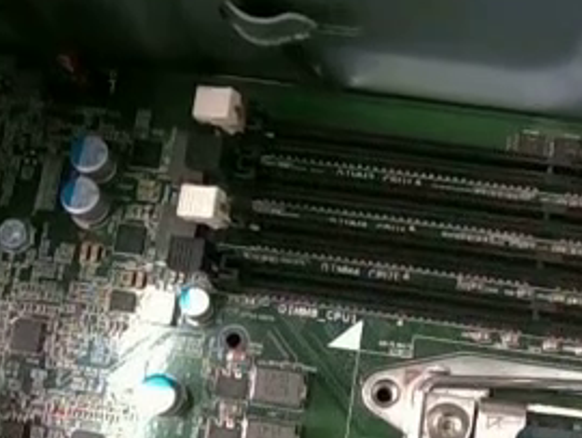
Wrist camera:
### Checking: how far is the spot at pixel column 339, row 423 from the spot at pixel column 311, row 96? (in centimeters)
approximately 7cm

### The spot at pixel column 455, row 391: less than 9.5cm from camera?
no

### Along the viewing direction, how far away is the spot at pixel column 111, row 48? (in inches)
approximately 7in

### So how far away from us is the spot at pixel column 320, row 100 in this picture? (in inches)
approximately 7in

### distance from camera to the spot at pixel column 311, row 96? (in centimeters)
approximately 19cm

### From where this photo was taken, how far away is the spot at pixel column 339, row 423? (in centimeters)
approximately 17cm

